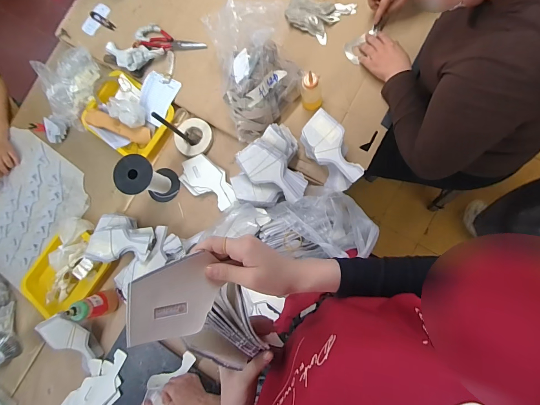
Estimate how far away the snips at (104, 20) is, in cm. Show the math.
Edge pixels: (89, 13), (115, 28)
Physical size ≈ 9.1 cm
Apparent size = √((115 − 89)² + (28 − 13)²) = 30 px
Focal length ≈ 310 px
Distance from the camera = focal length × physical size / apparent size = 310 × 9.1 / 30 = 94.0 cm
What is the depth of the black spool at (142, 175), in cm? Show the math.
Edge pixels: (114, 166), (176, 195)
Physical size ≈ 17.9 cm
Apparent size = √((176 − 114)² + (195 − 166)²) = 68 px
Distance from the camera = focal length × physical size / apparent size = 310 × 17.9 / 68 = 81.6 cm
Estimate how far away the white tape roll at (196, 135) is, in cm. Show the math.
Edge pixels: (193, 117), (193, 157)
Physical size ≈ 11.2 cm
Apparent size = 157 − 117 = 40 px
Distance from the camera = focal length × physical size / apparent size = 310 × 11.2 / 40 = 86.8 cm
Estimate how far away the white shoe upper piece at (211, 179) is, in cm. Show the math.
Edge pixels: (182, 162), (233, 203)
Physical size ≈ 18.1 cm
Apparent size = √((233 − 182)² + (203 − 162)²) = 65 px
Distance from the camera = focal length × physical size / apparent size = 310 × 18.1 / 65 = 86.3 cm
